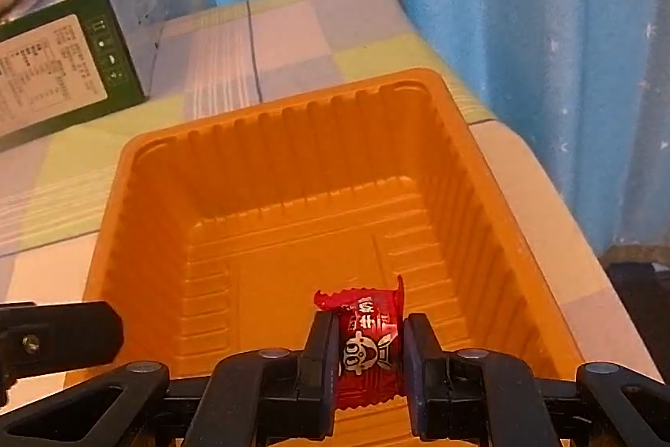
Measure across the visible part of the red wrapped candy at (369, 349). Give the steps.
Real size ≈ 2.8 cm
Opposite edges: (358, 288), (380, 404)
Apparent size = sqrt((380 - 358)^2 + (404 - 288)^2) = 118 px
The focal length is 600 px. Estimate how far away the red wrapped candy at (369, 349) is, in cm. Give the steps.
Distance = focal length * real size / apparent size = 600 * 2.8 / 118 = 14.2 cm
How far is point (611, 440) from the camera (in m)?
0.070
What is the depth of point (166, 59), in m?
0.637
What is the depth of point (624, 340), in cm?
27.7
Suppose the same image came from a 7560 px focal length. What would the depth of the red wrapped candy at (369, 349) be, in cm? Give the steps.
Distance = focal length * real size / apparent size = 7560 * 2.8 / 118 = 179.4 cm
